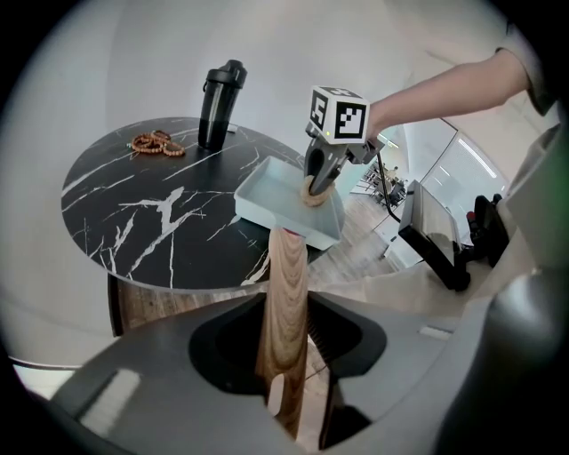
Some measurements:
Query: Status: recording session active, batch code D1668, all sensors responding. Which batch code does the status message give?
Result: The batch code is D1668.
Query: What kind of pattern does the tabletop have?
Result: The tabletop has a black marble look with white veins running through it.
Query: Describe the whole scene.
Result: A round, dark table holds a tall black bottle, a string of brown beads and a pale rectangular tray. A gripper in the foreground holds a wooden piece, while a person's arm reaches in from the right with another gripper that has a marker cube on it. Light walls surround the table, and a screen and part of a room can be seen on the right.
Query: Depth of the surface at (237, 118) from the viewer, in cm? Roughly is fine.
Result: 67
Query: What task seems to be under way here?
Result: Two grippers seem to be handling items at a pale tray, one holding a wooden piece and the other a round tan object.
